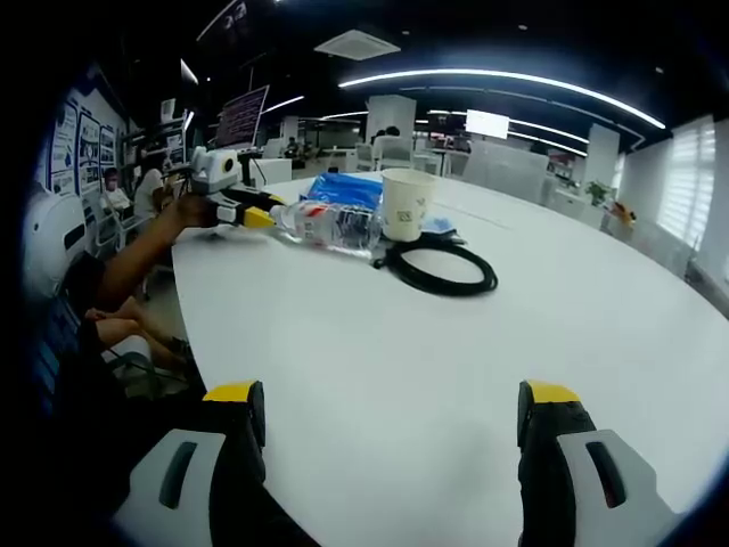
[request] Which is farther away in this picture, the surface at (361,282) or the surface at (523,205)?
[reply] the surface at (523,205)
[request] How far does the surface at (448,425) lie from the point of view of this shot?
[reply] about 12.8 cm
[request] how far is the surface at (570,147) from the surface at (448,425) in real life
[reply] about 569.8 cm
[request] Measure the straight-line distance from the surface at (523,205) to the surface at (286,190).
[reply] about 89.1 cm
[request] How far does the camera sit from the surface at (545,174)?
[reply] about 91.0 cm
